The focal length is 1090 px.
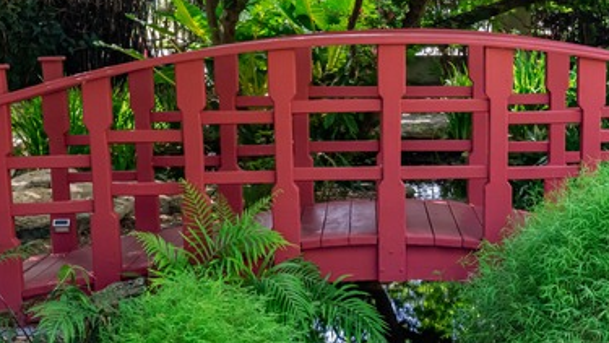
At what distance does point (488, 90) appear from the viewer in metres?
5.31

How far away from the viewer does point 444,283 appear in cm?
760

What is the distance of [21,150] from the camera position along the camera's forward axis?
31.2 ft

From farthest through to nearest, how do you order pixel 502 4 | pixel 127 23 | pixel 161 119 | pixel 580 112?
pixel 127 23
pixel 502 4
pixel 161 119
pixel 580 112

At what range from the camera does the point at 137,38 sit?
44.2 ft

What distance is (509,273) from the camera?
469 centimetres

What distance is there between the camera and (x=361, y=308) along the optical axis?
5067mm

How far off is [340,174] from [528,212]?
102 cm

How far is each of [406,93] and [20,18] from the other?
7.97 metres

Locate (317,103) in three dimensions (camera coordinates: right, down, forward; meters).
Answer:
(0.06, -0.32, 5.20)

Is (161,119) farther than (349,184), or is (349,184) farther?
(349,184)

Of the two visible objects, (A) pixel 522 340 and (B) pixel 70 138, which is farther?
(B) pixel 70 138

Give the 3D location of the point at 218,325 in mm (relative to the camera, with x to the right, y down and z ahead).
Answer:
(-344, 620, 4403)

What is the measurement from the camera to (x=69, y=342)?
4.55m

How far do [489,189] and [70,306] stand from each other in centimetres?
210

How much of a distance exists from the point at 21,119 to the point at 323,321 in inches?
186

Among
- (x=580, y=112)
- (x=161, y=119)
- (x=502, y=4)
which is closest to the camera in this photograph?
(x=580, y=112)

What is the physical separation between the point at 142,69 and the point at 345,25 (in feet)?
13.5

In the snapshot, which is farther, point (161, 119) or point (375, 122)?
point (375, 122)

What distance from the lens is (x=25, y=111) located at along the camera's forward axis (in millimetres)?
9282

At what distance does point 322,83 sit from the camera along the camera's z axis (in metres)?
9.04

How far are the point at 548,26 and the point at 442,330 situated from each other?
6.41 metres

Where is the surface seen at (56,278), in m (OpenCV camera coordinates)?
(-1.23, 0.53, 5.48)
